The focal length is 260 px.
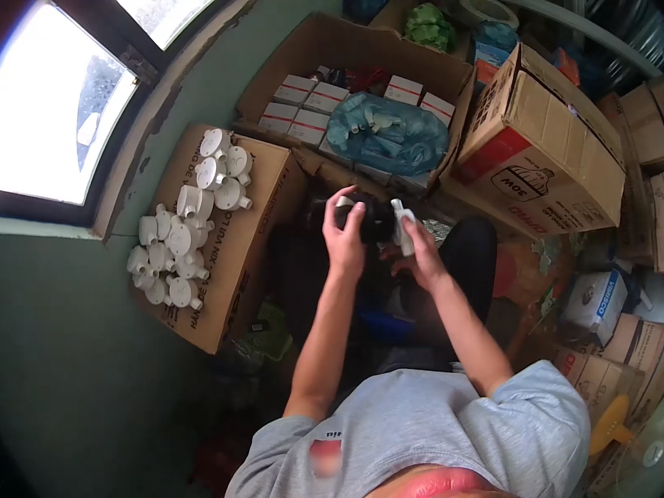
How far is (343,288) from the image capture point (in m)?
0.43

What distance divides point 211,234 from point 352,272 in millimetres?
318

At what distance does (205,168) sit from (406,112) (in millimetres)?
570

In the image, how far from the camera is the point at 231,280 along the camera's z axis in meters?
0.50

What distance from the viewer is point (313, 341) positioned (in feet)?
1.40

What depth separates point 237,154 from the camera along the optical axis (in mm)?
473

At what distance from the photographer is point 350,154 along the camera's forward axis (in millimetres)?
748

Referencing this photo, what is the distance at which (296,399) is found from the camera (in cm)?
38.5

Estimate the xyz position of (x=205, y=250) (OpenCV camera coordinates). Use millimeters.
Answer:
(-281, 2, 516)

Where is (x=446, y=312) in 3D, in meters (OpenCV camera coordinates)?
(0.205, 0.114, 0.420)

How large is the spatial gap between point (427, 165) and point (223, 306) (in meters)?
0.67

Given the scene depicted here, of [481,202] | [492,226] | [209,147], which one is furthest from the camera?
[481,202]

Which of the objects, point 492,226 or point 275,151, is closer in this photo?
point 275,151

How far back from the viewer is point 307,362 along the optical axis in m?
0.42

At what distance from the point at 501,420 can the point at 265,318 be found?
1021mm

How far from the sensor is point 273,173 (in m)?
0.49

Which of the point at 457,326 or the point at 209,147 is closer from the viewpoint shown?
the point at 457,326

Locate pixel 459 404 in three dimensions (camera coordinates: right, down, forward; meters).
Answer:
(0.158, 0.197, 0.250)

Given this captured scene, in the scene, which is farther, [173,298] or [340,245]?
[173,298]

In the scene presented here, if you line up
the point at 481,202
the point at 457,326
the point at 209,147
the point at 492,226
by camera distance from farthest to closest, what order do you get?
the point at 481,202
the point at 492,226
the point at 209,147
the point at 457,326

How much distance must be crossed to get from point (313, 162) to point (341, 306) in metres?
0.43

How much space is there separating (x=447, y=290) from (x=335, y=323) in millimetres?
205

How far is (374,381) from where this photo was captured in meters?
0.38
